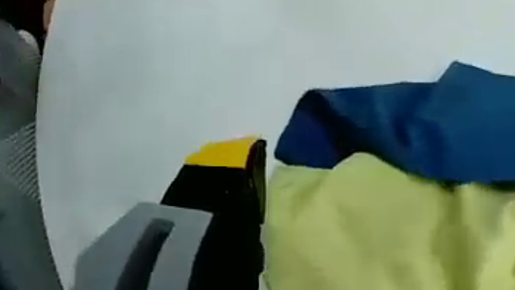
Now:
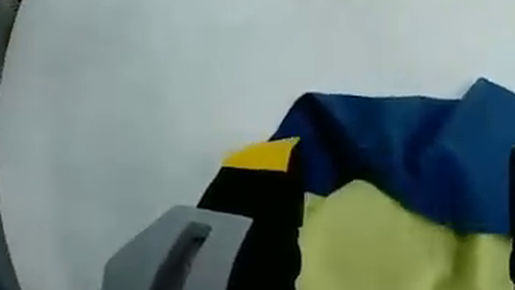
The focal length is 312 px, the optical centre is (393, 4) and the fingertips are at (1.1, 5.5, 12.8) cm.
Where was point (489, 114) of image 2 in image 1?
[465, 90]
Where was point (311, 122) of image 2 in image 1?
[314, 113]
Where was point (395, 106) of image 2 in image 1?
[383, 92]
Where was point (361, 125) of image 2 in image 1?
[357, 110]
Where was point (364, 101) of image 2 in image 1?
[357, 91]
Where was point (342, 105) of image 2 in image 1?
[339, 96]
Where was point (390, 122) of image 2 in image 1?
[381, 105]
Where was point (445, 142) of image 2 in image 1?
[428, 116]
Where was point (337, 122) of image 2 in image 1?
[337, 110]
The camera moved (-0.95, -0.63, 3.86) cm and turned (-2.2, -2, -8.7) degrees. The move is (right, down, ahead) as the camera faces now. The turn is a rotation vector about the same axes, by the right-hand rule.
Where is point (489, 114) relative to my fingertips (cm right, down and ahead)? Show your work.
Match in image 1: (465, 90)
Lens distortion: too large to triangulate
Depth ≈ 18.2 cm
Right of the camera ≈ 6.1 cm
Down from the camera ≈ 6.9 cm
Offset = (right, down, depth) - fingertips = (6.1, 6.9, 18.2) - (1.1, 5.5, 12.8) = (5.0, 1.4, 5.4) cm
Is that point where the fingertips would close? no
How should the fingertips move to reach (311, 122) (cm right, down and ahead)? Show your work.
Match in image 1: (314, 113)
Lens distortion: significant, but it mostly cancels in the depth
Without the rotation = (314, 113) rotated by (2.2, 2, 8.7) degrees = (312, 87)
Disparity in y = 87 - 122 = -35 px
Pixels from centre = 87 - 4 = 83 px
Depth = (focal length × move down - pixels from centre × move ahead) / disparity = (312 × (-0.63) - 83 × 3.86) / (-35) = (-196.56 - 320.38) / (-35) = -516.94 / (-35) = 14.8 cm
Right of the camera ≈ -4.2 cm
Down from the camera ≈ 6.1 cm
Offset = (right, down, depth) - fingertips = (-4.2, 6.1, 14.8) - (1.1, 5.5, 12.8) = (-5.3, 0.6, 2.0) cm
Is that point where the fingertips would close? no
